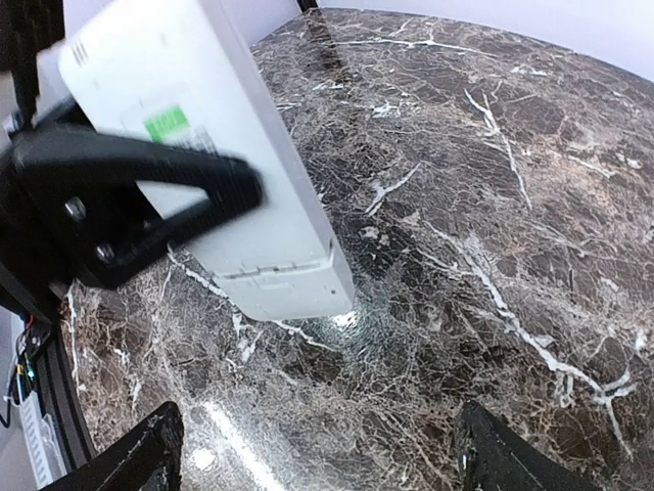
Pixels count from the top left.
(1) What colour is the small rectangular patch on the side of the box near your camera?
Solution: The small rectangular patch is green.
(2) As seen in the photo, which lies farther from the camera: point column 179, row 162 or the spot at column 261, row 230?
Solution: the spot at column 261, row 230
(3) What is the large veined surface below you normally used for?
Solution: It looks like a tabletop, which is normally used for setting things on.
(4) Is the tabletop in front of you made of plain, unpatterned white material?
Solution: No, it's dark with pale veins.
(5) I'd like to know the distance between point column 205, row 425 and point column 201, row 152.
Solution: roughly 223 millimetres
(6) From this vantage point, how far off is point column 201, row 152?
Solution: roughly 96 millimetres
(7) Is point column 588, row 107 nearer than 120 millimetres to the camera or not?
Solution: no
